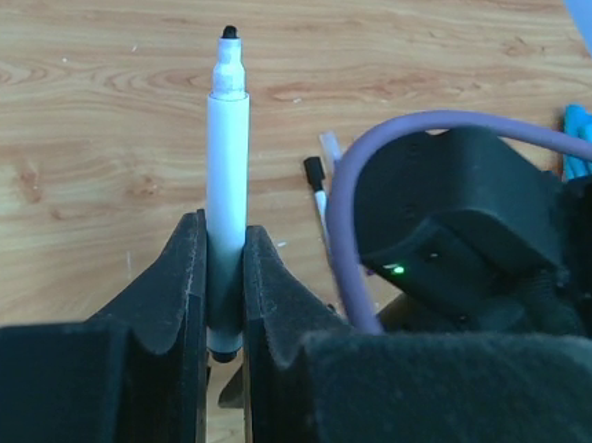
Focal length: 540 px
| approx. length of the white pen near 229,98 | 0.077 m. |
